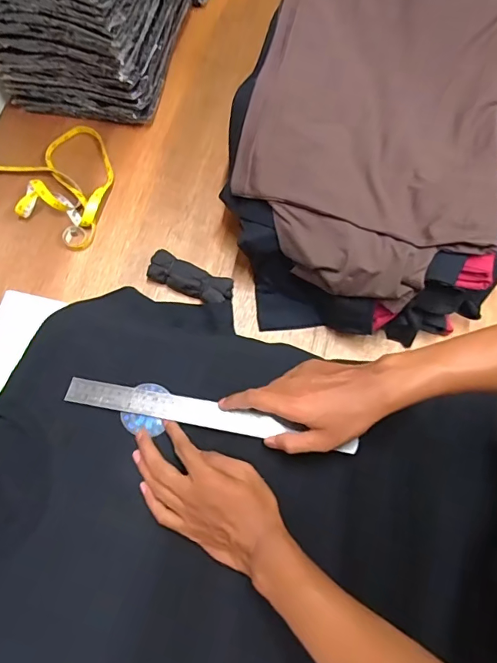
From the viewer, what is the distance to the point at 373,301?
1.936ft

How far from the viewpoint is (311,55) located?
1.979ft

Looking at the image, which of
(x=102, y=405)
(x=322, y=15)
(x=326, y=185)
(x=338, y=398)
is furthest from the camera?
(x=322, y=15)

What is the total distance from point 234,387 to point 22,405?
0.781ft

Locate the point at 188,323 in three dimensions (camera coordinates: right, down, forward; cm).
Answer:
(-8.1, -1.2, 60.4)

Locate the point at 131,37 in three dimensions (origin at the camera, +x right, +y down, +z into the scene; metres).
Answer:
(-0.169, -0.423, 0.614)

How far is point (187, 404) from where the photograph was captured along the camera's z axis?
1.675 ft

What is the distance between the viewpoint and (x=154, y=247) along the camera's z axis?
68.1cm

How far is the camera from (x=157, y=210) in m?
0.70

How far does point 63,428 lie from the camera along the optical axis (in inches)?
19.65

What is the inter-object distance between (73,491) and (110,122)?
577mm

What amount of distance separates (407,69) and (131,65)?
1.332 feet

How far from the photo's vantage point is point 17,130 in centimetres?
73.7

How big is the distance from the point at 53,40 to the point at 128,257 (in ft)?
1.03

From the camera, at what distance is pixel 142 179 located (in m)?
0.71

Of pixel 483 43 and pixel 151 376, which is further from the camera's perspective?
pixel 483 43

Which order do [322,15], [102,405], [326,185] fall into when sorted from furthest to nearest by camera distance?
1. [322,15]
2. [326,185]
3. [102,405]

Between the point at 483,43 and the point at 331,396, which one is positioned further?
the point at 483,43

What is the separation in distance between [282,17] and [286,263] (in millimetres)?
346

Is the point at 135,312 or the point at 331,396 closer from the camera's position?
the point at 331,396

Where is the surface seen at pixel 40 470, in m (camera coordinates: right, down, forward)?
(-0.225, 0.149, 0.487)

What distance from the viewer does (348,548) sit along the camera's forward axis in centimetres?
49.8

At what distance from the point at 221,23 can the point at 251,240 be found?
509 millimetres
